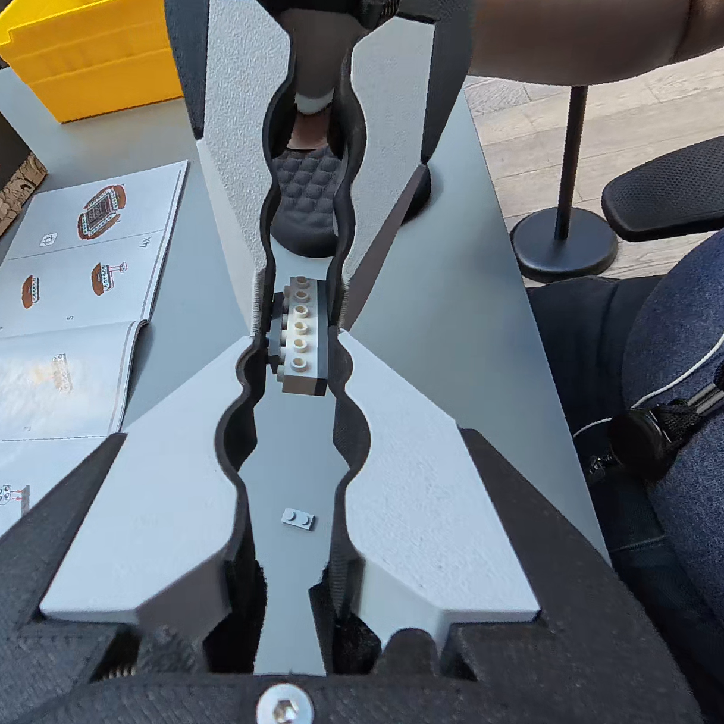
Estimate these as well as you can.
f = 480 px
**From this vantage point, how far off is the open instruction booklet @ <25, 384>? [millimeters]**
The depth is 316 millimeters.

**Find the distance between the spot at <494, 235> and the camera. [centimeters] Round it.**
I'd say 34 centimeters.

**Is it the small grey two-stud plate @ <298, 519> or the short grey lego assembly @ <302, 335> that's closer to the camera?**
Closer: the short grey lego assembly

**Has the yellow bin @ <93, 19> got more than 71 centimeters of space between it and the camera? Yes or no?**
No.

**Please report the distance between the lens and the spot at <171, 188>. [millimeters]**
431 millimeters or so.

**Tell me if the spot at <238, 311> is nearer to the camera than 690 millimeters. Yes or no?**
Yes.

